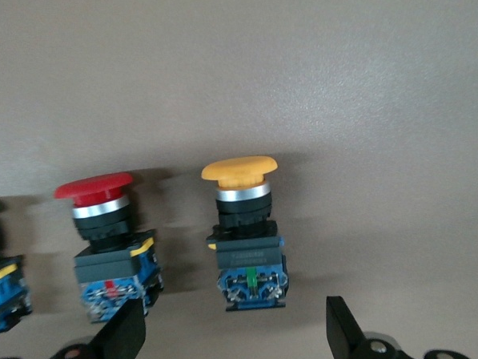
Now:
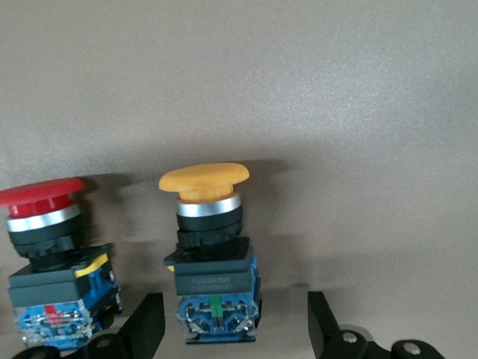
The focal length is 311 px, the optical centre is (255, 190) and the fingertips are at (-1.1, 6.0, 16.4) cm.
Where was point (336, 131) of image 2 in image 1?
[348, 126]
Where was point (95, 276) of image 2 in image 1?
[144, 256]
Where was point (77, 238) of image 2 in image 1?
[129, 223]
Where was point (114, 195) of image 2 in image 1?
[156, 187]
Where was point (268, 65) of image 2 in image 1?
[289, 71]
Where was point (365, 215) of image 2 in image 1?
[374, 199]
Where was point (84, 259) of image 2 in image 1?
[135, 241]
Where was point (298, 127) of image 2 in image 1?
[315, 124]
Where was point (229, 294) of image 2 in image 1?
[263, 266]
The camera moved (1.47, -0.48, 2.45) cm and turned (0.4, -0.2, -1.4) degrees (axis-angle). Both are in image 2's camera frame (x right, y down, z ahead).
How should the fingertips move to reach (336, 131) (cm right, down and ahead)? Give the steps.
Match in image 1: (348, 126)
Lens distortion: small
With the camera's turn undone = (348, 126) rotated by (-0.4, 0.2, 1.4) degrees = (351, 130)
Parallax in x = 351 - 336 = 15 px
Pixels from centre = 351 - 255 = 96 px
Depth = (focal length · move right - pixels from centre · move ahead) / parallax = (311 · 1.47 - 96 · 2.45) / 15 = (457.17 - 235.2) / 15 = 221.97 / 15 = 14.8 cm
Right of the camera = (x - centre x) · depth / focal length = (336 - 255) · 14.8 / 311 = 3.9 cm
Down from the camera = (y - centre y) · depth / focal length = (131 - 190) · 14.8 / 311 = -2.8 cm
Offset = (right, down, depth) - fingertips = (3.9, -2.8, 14.8) - (-1.1, 6.0, 16.4) = (5.0, -8.8, -1.6) cm
Between the fingers? no
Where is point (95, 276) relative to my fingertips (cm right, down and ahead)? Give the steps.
Match in image 1: (144, 256)
Lens distortion: small
With the camera's turn undone = (144, 256) rotated by (-0.4, 0.2, 1.4) degrees = (143, 255)
Parallax in x = 143 - 95 = 48 px
Pixels from centre = 143 - 255 = -112 px
Depth = (focal length · move right - pixels from centre · move ahead) / parallax = (311 · 1.47 - (-112) · 2.45) / 48 = (457.17 - (-274.4)) / 48 = 731.57 / 48 = 15.2 cm
Right of the camera = (x - centre x) · depth / focal length = (95 - 255) · 15.2 / 311 = -7.8 cm
Down from the camera = (y - centre y) · depth / focal length = (276 - 190) · 15.2 / 311 = 4.2 cm
Offset = (right, down, depth) - fingertips = (-7.8, 4.2, 15.2) - (-1.1, 6.0, 16.4) = (-6.7, -1.8, -1.2) cm
Between the fingers? no
